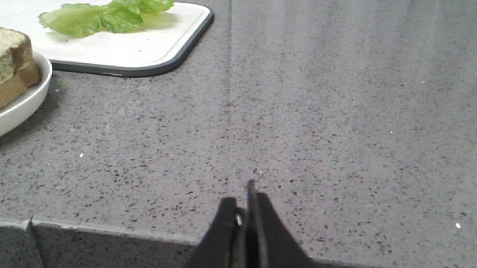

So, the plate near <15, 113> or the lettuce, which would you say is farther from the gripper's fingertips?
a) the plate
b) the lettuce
b

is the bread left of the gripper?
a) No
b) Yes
b

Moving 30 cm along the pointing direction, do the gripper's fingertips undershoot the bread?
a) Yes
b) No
b

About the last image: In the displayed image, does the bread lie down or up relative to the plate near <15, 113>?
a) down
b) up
b

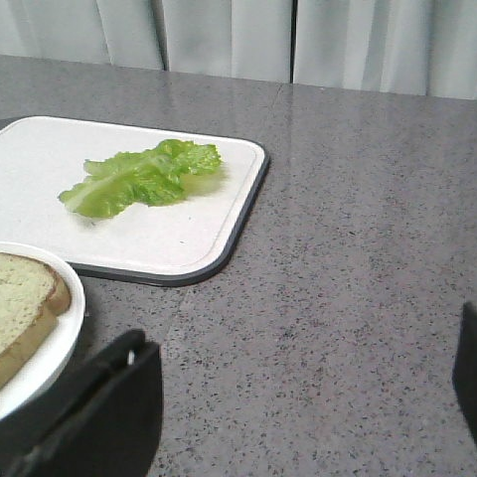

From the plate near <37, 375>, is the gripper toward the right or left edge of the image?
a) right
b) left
a

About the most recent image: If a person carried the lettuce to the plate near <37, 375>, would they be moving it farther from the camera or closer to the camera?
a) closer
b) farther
a

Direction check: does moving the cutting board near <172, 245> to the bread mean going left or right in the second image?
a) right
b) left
b

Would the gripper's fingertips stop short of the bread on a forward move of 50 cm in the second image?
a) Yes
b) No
b

